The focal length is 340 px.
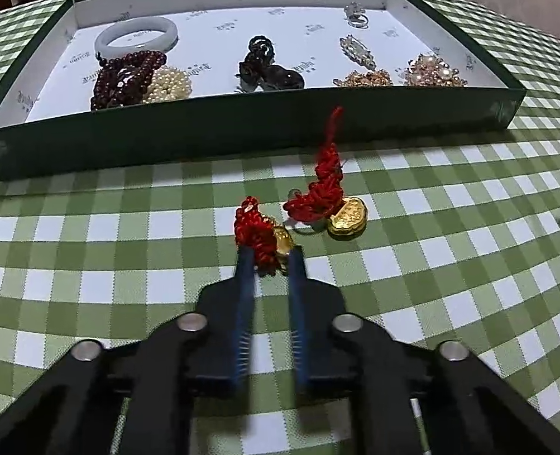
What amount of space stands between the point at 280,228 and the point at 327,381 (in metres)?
0.080

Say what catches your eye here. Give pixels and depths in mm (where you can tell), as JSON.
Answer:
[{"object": "white bangle", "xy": [138, 38]}, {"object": "green tray", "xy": [216, 133], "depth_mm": 152}]

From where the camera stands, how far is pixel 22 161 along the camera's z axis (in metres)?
0.136

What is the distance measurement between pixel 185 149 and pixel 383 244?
0.101m

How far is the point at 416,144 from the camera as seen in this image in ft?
0.597

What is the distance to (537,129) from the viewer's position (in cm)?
20.8

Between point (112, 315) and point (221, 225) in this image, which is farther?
point (221, 225)

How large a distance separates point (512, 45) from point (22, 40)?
57.7cm

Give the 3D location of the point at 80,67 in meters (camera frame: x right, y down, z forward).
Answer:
(-0.152, -0.115, 0.207)

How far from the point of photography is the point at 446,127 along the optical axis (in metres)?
0.184

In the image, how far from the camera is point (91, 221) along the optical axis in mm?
139

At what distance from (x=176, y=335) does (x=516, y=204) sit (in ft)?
0.598

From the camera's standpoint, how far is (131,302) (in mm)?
121

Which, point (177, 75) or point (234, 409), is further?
point (177, 75)

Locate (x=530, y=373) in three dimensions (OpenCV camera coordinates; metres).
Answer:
(0.105, 0.067, 0.109)

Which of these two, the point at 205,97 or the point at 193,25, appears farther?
the point at 193,25

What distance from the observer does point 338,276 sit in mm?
134

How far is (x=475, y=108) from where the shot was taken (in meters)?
0.174
